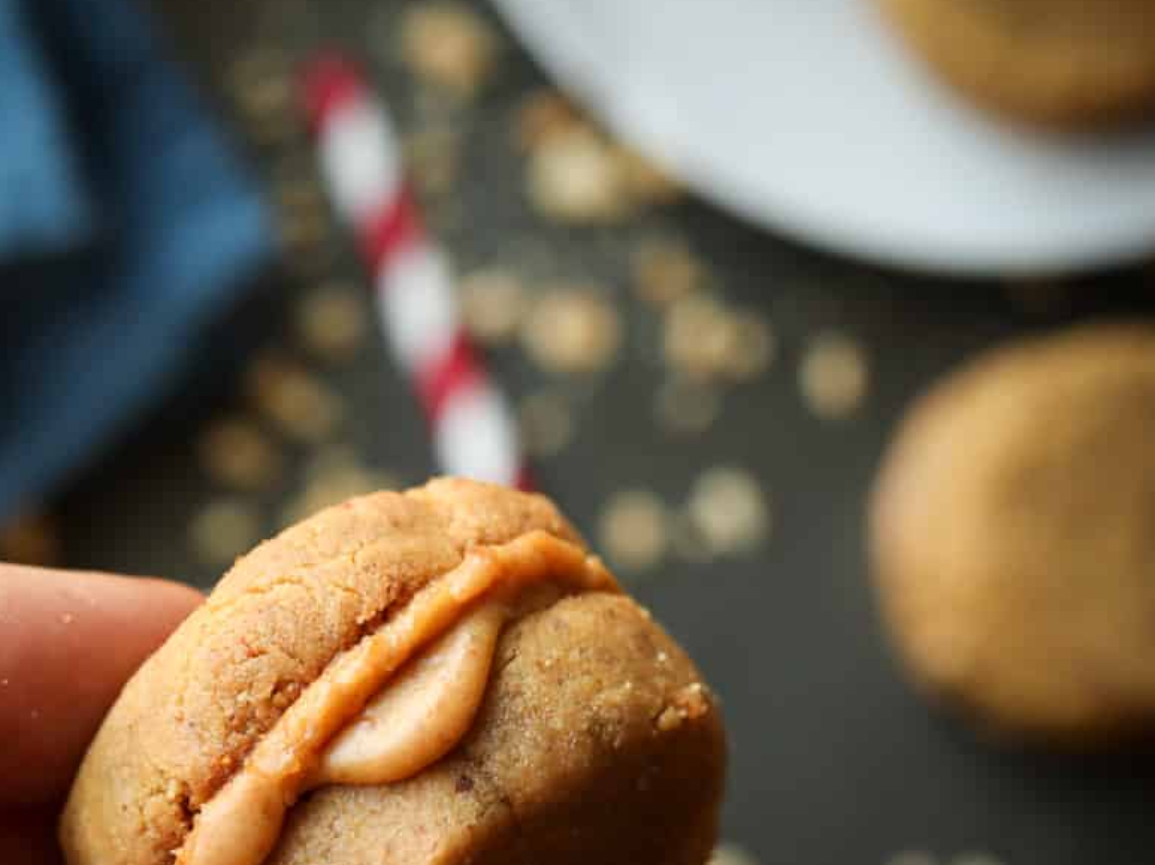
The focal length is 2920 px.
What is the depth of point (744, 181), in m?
0.378
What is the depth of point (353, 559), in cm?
22.2
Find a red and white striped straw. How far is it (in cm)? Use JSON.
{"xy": [410, 274], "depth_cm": 39.2}
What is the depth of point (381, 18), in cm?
40.8
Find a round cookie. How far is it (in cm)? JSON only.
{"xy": [456, 813], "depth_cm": 21.6}
